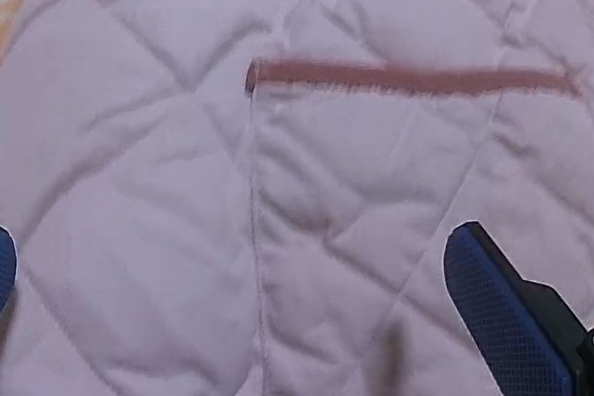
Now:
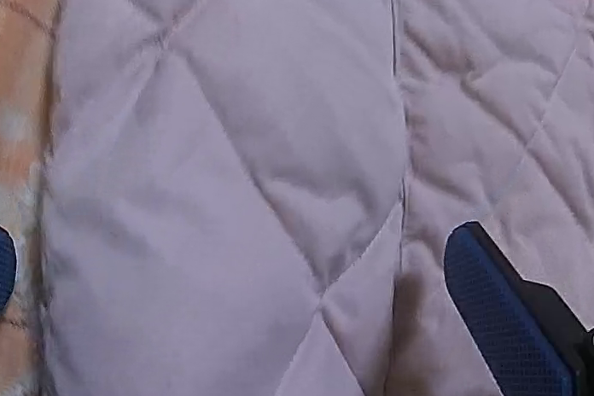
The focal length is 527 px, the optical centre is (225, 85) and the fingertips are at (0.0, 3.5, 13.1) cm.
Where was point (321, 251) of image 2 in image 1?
out of view
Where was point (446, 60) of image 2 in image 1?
[305, 221]
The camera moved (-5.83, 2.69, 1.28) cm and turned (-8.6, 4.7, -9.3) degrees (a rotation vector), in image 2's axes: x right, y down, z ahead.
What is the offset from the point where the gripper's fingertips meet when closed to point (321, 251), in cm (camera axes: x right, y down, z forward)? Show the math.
In image 1: out of view, so can't triangulate
Estimated depth: about 10.8 cm
Right of the camera: about 2.1 cm
Down from the camera: about 3.6 cm
From the fingertips = (right, down, depth) - fingertips = (2.1, 3.6, 10.8) - (0.0, 3.5, 13.1) = (2.1, 0.1, -2.3) cm
Between the fingers? maybe
